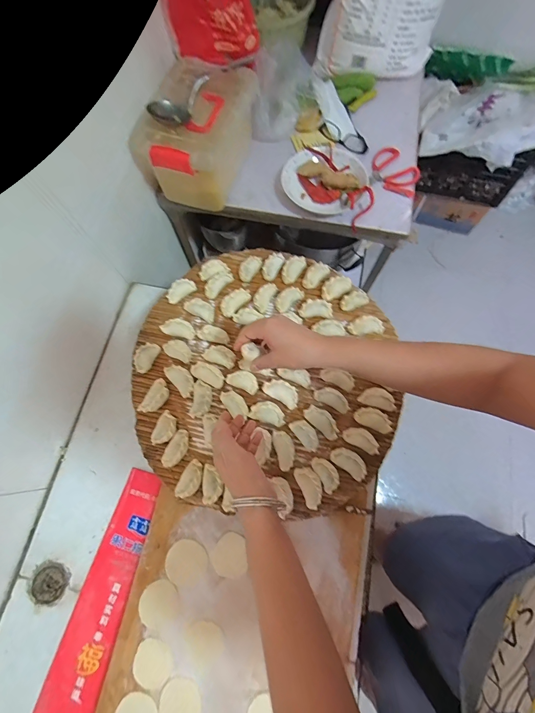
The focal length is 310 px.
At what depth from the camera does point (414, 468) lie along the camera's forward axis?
1267 millimetres

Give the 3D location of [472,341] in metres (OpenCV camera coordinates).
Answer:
(1.427, -0.105, 2.153)

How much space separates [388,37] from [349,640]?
1308mm

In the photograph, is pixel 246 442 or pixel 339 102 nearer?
pixel 246 442

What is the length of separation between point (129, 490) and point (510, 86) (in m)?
1.881

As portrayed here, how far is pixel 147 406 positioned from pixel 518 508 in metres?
1.379

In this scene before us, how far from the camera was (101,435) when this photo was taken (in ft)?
2.040

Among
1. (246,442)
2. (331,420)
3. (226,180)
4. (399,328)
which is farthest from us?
(399,328)

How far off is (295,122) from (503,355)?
750mm

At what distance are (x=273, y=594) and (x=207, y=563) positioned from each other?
0.958ft

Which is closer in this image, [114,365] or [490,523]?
[114,365]

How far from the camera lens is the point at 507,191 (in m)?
1.388

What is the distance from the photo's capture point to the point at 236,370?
0.528 meters

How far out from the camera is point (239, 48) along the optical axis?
686 mm

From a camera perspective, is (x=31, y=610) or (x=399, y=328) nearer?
(x=31, y=610)

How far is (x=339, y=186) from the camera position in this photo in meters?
0.704

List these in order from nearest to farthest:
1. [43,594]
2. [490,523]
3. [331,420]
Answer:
1. [331,420]
2. [43,594]
3. [490,523]

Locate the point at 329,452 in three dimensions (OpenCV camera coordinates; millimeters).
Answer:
(98, 152, 488)

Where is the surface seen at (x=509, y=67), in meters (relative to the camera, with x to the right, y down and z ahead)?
(0.918, -1.094, 1.174)

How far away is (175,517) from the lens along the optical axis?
0.551 meters

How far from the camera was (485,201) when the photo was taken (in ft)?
4.732

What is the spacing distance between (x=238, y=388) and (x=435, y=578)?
41.5 centimetres

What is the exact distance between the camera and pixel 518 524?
114.7 cm
